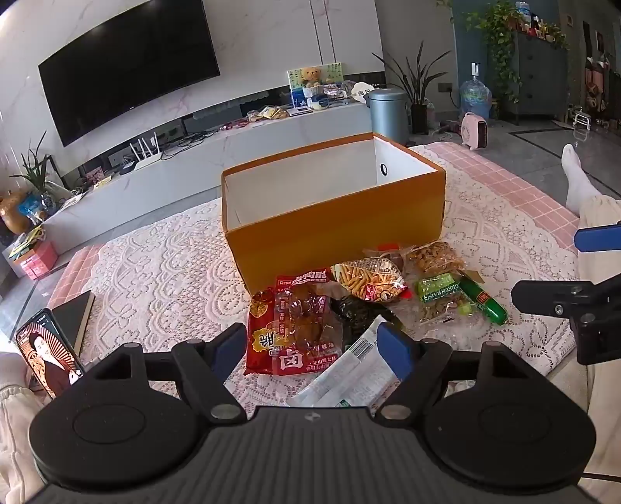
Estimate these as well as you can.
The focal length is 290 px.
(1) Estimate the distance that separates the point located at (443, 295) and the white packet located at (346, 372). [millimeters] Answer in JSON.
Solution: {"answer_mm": 131}
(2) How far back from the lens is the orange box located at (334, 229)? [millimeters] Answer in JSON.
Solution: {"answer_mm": 347}
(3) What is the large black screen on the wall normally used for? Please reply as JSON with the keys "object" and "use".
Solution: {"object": "television", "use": "watching programmes and videos"}
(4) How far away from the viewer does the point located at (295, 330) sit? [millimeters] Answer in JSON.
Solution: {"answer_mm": 300}
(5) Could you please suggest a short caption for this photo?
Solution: Packaged snacks on a lace-covered table
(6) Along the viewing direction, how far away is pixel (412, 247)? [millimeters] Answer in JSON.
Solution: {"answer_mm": 402}
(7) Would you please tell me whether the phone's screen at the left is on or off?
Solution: On
